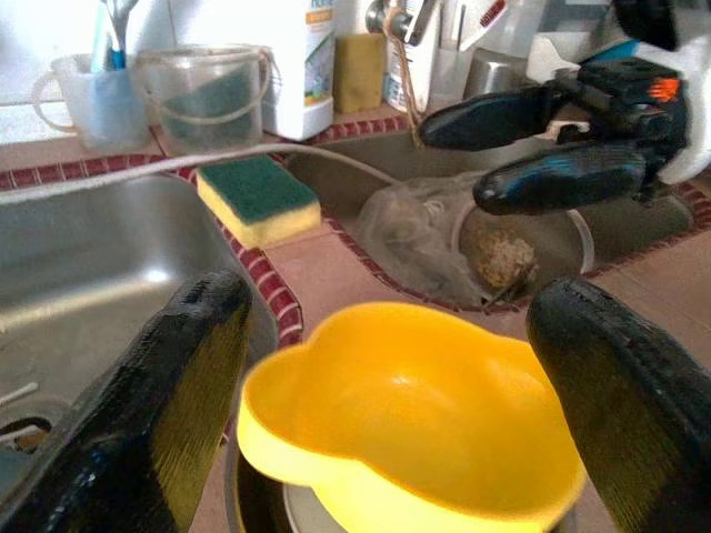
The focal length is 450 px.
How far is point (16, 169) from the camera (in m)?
0.410
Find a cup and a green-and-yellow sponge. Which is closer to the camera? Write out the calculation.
Cup: at (104, 104), depth ≈ 41.7 cm
Green-and-yellow sponge: at (260, 202), depth ≈ 35.7 cm
Compare the depths: 35.7 < 41.7
Closer to the camera: green-and-yellow sponge
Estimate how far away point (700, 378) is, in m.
0.065
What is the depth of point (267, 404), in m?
0.155
